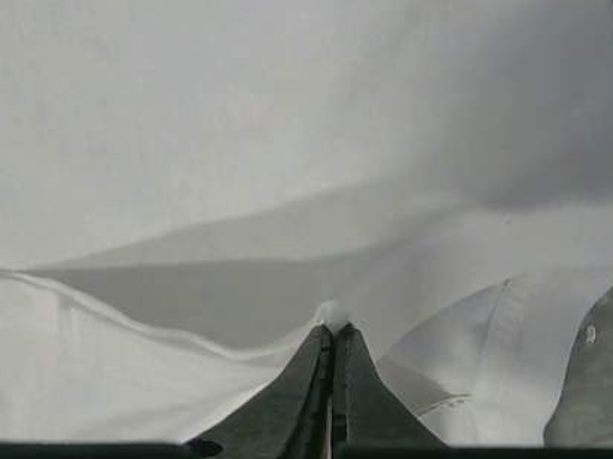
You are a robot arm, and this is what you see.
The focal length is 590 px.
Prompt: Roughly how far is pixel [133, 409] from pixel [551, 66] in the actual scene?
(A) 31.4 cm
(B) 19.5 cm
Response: B

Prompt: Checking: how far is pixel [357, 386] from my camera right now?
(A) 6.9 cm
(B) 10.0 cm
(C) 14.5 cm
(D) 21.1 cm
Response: B

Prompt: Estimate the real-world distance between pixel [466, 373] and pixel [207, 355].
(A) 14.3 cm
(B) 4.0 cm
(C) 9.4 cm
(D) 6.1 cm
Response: C

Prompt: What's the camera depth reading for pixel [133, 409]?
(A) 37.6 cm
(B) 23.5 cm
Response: B

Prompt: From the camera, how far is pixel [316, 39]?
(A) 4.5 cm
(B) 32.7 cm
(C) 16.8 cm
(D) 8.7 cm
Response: C

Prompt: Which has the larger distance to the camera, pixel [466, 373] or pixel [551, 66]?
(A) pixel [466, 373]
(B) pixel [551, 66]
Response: A

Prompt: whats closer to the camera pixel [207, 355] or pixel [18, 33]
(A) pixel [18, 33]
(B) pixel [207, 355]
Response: A

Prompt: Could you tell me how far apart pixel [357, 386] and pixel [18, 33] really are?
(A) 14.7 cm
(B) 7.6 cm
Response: A

